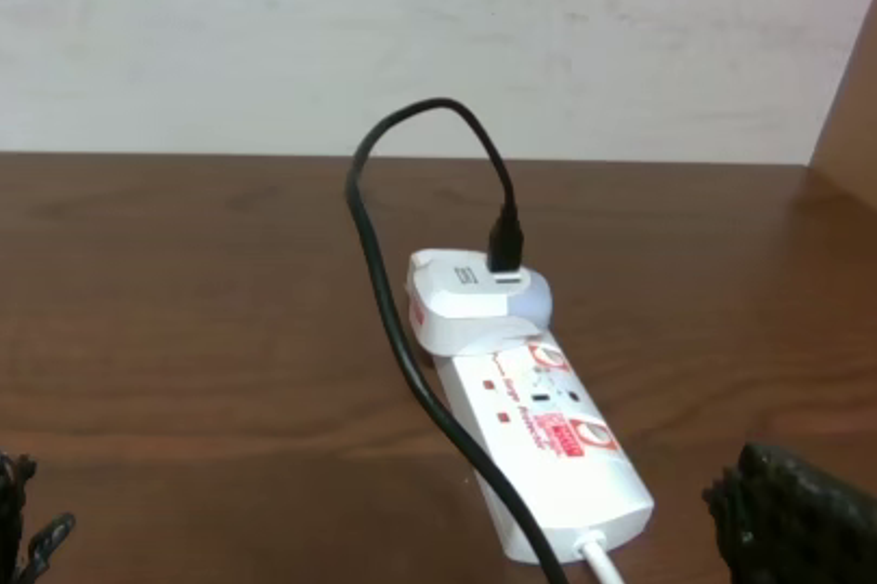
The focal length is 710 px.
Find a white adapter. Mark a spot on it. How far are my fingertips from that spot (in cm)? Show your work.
Where the fingertips would meet: pixel (355, 518), depth: about 9.5 cm
White adapter: pixel (520, 401), depth: about 33.1 cm
Forward = object depth - fingertip depth = 33.1 - 9.5 = 23.6 cm
Right of the fingertips: about 7.7 cm
Down from the fingertips: about 3.2 cm
Total distance = sqrt(forward^2 + right^2 + down^2) = sqrt(23.6^2 + 7.7^2 + 3.2^2) = 25.0 cm
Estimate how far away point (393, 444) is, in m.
0.34
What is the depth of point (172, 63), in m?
0.57
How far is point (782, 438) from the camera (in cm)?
36.1
